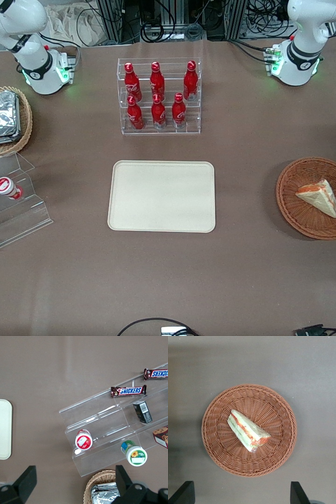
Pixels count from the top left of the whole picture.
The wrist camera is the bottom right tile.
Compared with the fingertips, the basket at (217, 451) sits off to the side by 0.115 m to the left.
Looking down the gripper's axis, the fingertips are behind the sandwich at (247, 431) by 0.295 m.
